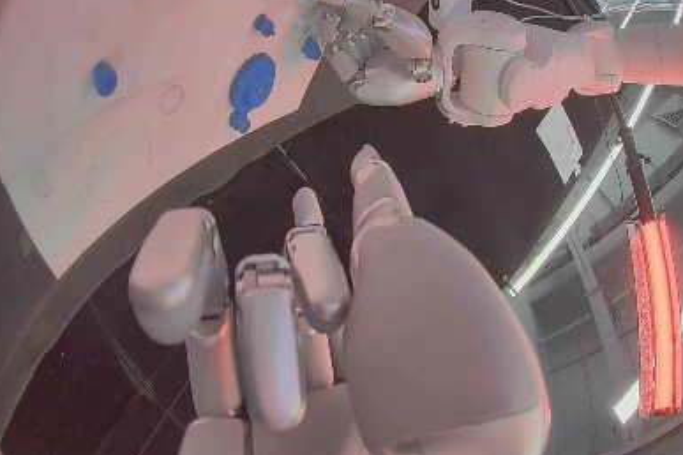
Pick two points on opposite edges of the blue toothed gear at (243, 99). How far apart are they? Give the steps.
True size ≈ 7.7 cm
Endpoints: (231, 125), (267, 54)
Size in pixels = √((267 - 231)² + (125 - 54)²) = 80 px
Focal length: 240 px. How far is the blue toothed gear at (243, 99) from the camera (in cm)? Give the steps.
Depth = focal length · true size / size in pixels = 240 · 7.7 / 80 = 23.1 cm
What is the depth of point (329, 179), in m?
1.02
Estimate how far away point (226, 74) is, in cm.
18.5
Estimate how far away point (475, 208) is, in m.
1.02
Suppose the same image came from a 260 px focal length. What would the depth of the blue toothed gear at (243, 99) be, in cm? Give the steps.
Depth = focal length · true size / size in pixels = 260 · 7.7 / 80 = 25.0 cm
